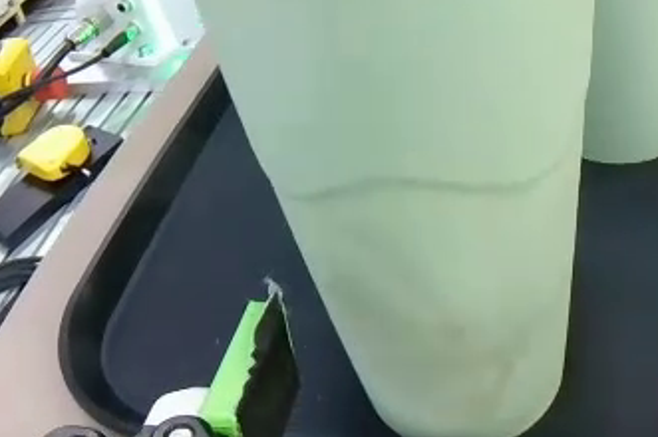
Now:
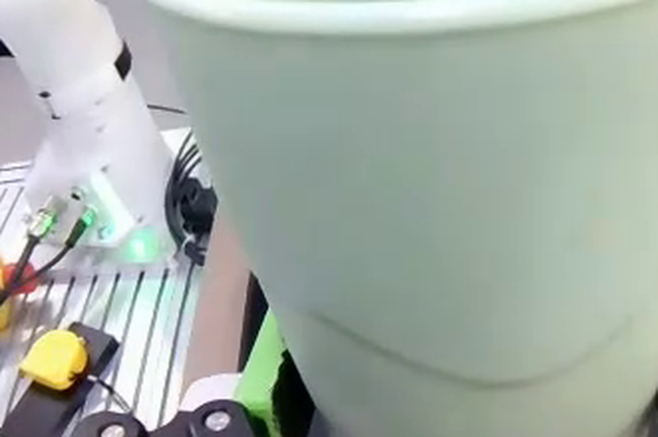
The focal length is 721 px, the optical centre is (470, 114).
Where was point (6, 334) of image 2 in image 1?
[22, 138]
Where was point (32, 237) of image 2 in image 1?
[70, 42]
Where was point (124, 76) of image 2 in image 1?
out of view
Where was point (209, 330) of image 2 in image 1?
[188, 74]
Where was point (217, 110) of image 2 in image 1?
moved
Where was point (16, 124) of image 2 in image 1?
hidden
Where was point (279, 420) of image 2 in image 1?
on the gripper
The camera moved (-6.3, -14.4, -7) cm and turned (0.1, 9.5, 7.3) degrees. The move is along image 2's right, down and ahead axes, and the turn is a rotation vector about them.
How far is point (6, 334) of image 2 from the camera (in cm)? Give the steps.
In image 1: (22, 138)
Lens distortion: too large to triangulate
Estimated depth ≈ 63.8 cm
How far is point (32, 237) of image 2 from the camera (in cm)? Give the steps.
In image 1: (70, 42)
Lens distortion: too large to triangulate
Estimated depth ≈ 66.4 cm
